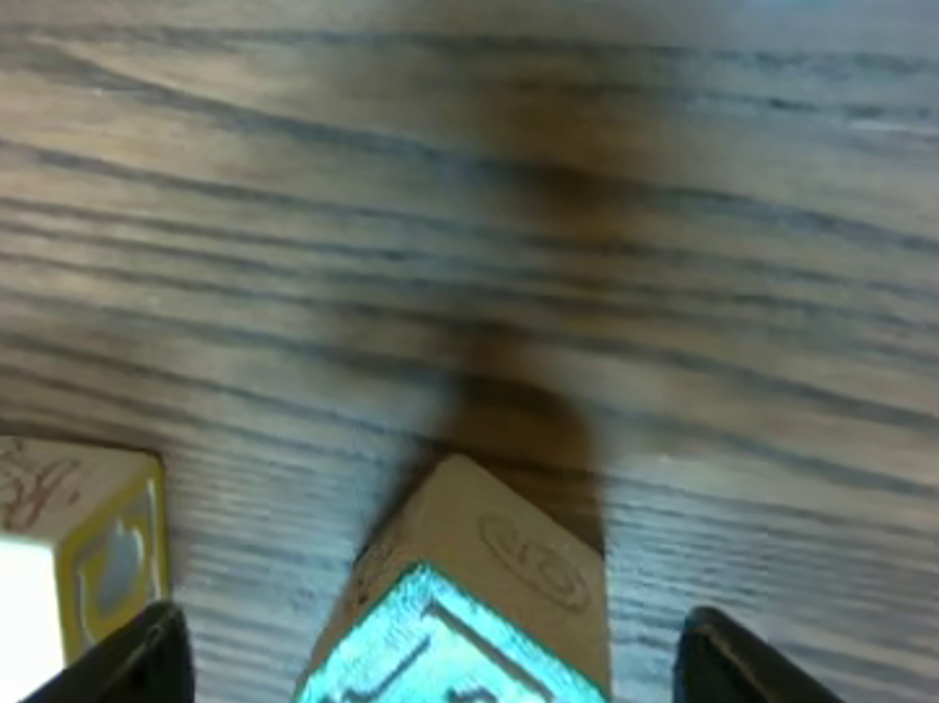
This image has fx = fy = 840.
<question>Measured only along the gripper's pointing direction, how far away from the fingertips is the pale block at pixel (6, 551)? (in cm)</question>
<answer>1.4 cm</answer>
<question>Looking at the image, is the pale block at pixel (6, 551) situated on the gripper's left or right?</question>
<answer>left</answer>
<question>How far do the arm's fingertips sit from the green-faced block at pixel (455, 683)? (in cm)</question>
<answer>0.8 cm</answer>
